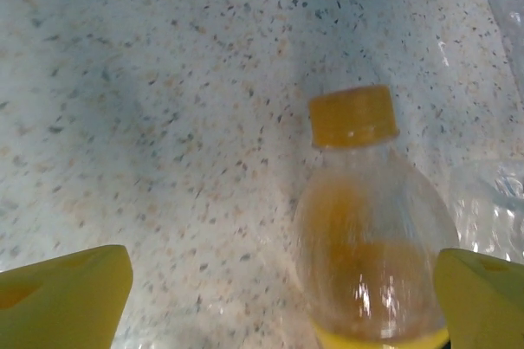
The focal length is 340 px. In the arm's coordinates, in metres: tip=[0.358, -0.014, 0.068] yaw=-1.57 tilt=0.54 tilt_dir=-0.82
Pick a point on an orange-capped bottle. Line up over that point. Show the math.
Orange-capped bottle: pixel (372, 228)
Where the gripper would land: (229, 206)
Gap right in the image ≈ 0.036 m
Gap up in the image ≈ 0.002 m
Image right, in the arm's axes = (cos(yaw), sin(yaw)) = (cos(-1.57), sin(-1.57)) = (0.001, -1.000)
Image up, in the arm's axes = (-sin(yaw), cos(yaw)) = (1.000, 0.001)
Move = gap right · image right + gap up · image up = 0.036 · (0.001, -1.000) + 0.002 · (1.000, 0.001) = (0.002, -0.036) m
Target = tip + move = (0.358, -0.014) + (0.002, -0.036) = (0.360, -0.050) m
Length of the move = √(0.002² + (-0.036)²) = 0.036 m
Lined up to begin with (within 0.02 m)? 0.036 ≥ 0.02, so no
